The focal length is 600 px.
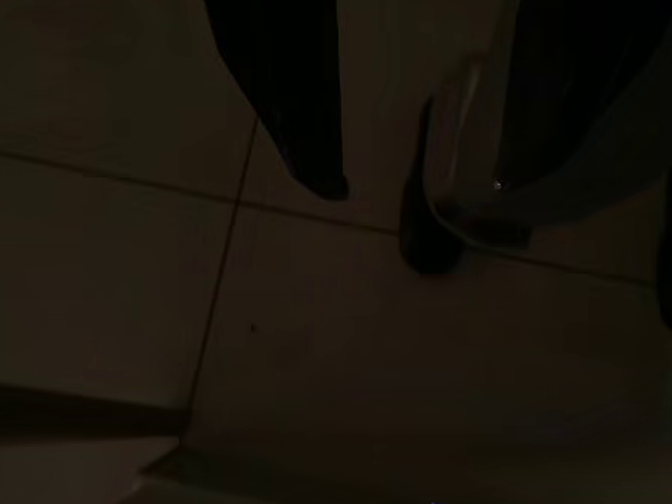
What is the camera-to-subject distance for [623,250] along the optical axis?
593 millimetres

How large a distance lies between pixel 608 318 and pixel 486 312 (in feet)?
0.409

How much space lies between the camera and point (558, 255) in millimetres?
597

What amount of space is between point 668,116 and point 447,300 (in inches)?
20.26

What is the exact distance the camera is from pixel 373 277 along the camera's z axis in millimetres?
611

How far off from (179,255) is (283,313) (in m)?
0.126

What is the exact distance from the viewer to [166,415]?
1.961ft

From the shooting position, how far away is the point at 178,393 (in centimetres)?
62.1

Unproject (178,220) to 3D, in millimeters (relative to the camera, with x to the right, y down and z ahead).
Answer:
(-165, -33, 638)

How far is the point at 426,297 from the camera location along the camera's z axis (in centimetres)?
60.4

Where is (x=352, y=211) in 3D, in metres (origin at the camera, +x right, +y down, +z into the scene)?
(0.018, -0.042, 0.620)

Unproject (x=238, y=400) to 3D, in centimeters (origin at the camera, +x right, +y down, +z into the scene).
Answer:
(-9.9, 15.2, 61.4)

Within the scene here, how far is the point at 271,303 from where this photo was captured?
2.034 feet

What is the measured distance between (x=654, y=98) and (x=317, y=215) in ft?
1.759

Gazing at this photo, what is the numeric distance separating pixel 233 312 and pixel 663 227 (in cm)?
45.2

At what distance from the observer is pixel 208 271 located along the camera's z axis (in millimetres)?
630

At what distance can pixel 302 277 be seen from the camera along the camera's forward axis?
61.9cm

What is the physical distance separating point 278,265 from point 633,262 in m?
0.365
